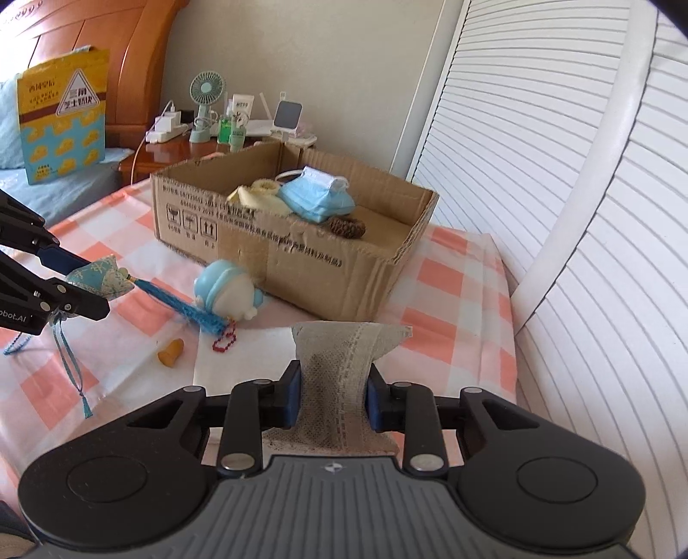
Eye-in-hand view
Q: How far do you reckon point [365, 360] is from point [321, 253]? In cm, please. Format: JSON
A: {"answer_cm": 12.5}
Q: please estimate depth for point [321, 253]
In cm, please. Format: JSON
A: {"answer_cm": 23.5}
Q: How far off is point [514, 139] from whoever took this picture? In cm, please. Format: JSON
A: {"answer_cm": 47.1}
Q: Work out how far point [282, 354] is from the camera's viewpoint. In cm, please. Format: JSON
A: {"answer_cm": 22.8}
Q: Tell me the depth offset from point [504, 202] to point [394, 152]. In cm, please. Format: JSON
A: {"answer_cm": 51.8}
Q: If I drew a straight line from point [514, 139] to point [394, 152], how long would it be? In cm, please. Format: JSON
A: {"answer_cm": 59.8}
